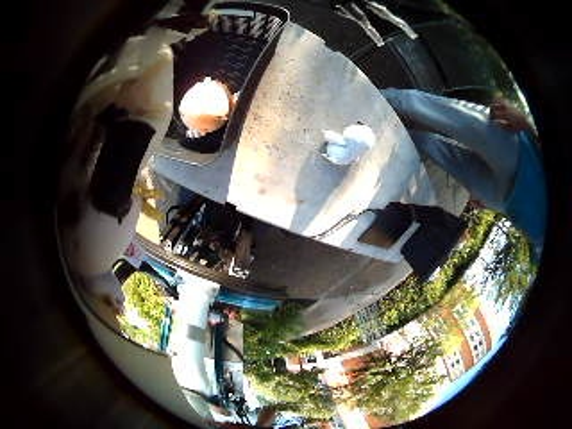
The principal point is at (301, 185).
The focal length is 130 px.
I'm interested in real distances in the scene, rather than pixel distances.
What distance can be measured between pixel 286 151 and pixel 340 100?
217 millimetres

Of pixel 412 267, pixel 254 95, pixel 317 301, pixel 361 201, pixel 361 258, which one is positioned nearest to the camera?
pixel 254 95

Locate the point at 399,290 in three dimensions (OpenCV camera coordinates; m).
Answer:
(2.861, 2.672, 2.752)

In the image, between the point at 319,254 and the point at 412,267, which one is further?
the point at 319,254

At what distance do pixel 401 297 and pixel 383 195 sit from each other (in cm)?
430.6

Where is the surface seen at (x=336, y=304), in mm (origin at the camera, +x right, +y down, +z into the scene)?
(793, 2285, 2325)

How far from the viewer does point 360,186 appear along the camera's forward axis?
475 millimetres

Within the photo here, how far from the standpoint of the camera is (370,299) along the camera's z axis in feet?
9.151

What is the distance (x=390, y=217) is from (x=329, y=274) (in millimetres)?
1393

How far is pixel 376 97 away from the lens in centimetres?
33.8

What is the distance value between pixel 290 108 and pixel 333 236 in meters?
0.518

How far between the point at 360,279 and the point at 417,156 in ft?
7.205

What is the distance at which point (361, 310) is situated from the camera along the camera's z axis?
3.106m

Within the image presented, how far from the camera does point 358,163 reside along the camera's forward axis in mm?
430

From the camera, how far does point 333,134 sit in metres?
0.319

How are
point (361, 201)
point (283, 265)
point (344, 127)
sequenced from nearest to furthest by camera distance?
point (344, 127)
point (361, 201)
point (283, 265)

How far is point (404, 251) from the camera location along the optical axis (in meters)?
0.765

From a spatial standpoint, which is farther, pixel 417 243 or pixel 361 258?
pixel 361 258

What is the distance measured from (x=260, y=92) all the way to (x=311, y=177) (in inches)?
11.26

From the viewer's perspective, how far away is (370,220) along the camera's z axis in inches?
22.77

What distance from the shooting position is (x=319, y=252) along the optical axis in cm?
136.6

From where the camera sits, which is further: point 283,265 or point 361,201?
point 283,265

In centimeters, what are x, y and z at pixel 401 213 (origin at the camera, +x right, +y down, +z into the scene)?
(52.2, 8.4, 58.8)
